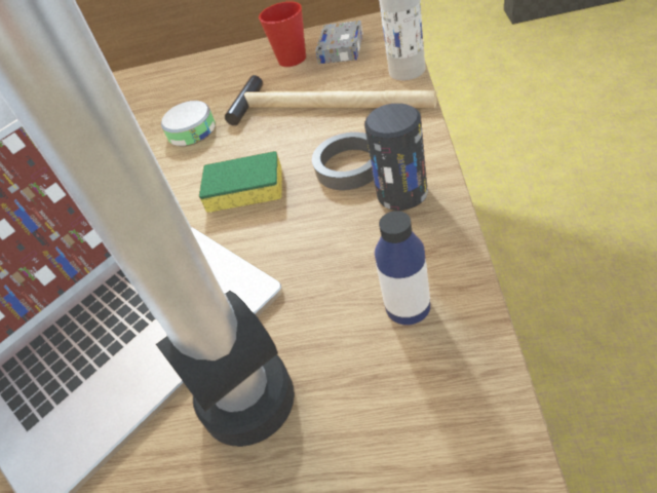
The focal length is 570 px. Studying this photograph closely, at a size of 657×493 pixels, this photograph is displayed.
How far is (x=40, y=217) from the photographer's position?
0.700 meters

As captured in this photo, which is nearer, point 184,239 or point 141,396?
point 184,239

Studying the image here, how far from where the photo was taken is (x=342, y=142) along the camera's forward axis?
32.61 inches

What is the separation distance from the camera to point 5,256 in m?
0.681

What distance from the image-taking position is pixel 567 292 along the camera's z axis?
1447 millimetres

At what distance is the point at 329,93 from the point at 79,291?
0.474m

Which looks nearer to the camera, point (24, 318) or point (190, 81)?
point (24, 318)

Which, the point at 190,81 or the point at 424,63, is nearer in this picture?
the point at 424,63

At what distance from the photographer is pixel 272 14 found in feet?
3.365

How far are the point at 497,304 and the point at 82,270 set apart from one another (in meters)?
0.513

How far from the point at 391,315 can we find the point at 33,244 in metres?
0.448

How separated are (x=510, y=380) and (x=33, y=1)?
1.599 ft

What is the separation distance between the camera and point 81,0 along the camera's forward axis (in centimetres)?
130.0

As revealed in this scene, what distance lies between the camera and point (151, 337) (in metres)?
0.655

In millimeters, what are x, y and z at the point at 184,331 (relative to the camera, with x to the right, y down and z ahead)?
(-113, 66, 444)

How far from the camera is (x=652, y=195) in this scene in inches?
63.24

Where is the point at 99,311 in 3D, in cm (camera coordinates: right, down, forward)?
(-28.4, 8.1, 69.9)
